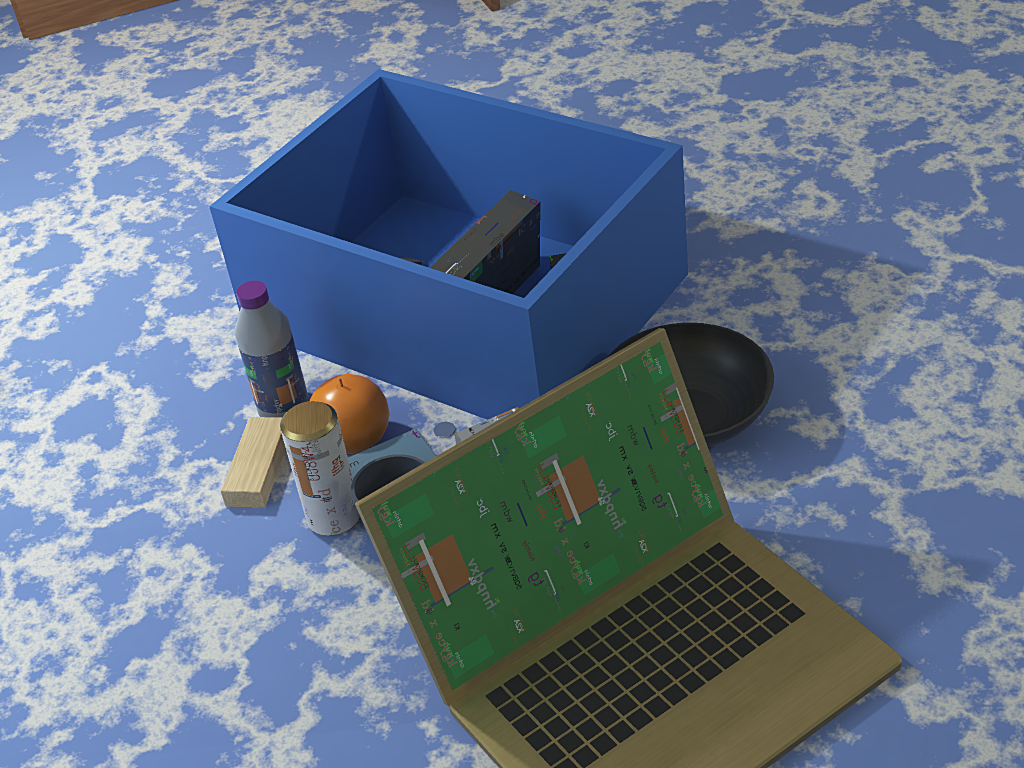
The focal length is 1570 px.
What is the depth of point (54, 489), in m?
1.597
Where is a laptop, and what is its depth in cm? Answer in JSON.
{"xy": [611, 588], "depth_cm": 139.2}
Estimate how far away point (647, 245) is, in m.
1.637
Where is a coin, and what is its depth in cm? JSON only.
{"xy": [444, 429], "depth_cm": 159.8}
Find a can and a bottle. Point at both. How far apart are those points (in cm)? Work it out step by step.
Can: pixel (320, 467), depth ≈ 144.0 cm
Bottle: pixel (268, 352), depth ≈ 157.2 cm
Offset across the image ≈ 12.8 cm
Depth offset = 157.2 - 144.0 = 13.2 cm
Straight-line distance = sqrt(offset across the image^2 + depth offset^2) = sqrt(12.8^2 + 13.2^2) = 18.4 cm
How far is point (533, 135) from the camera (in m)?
1.731
